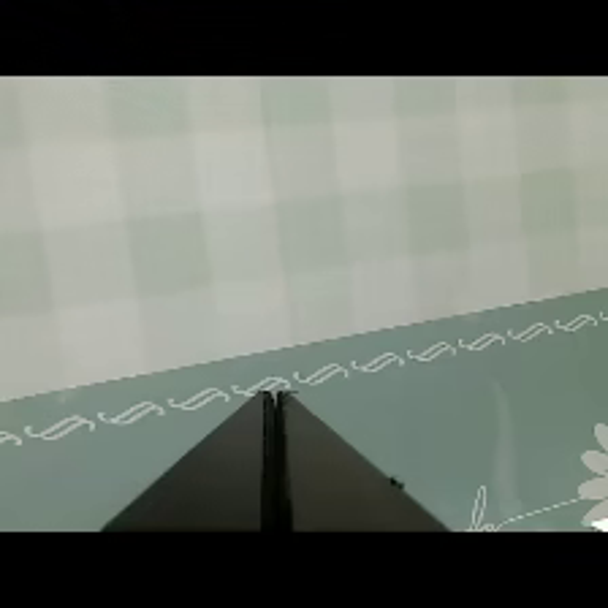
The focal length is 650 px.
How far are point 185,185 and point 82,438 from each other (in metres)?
0.138

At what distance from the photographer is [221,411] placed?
34.7 centimetres

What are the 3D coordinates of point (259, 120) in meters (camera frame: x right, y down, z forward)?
(-0.013, -0.102, 0.344)

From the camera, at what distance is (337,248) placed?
362 mm

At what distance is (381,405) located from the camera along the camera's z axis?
1.233 ft

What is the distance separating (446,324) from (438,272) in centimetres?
3.1

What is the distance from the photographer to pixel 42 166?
31.2cm

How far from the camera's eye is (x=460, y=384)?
39.1cm

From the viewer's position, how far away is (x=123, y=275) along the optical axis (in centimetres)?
32.7

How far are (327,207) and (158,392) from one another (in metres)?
0.134

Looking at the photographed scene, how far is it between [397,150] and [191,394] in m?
0.178

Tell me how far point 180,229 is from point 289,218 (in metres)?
0.059

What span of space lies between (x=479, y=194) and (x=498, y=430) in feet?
0.473

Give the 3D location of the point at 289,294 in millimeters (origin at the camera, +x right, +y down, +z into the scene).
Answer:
(3, -11, 355)

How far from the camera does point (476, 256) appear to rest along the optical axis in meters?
0.390

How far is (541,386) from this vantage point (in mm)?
409

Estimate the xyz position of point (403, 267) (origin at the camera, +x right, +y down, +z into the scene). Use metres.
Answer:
(0.069, -0.027, 0.375)

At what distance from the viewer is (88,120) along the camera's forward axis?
31.7 centimetres
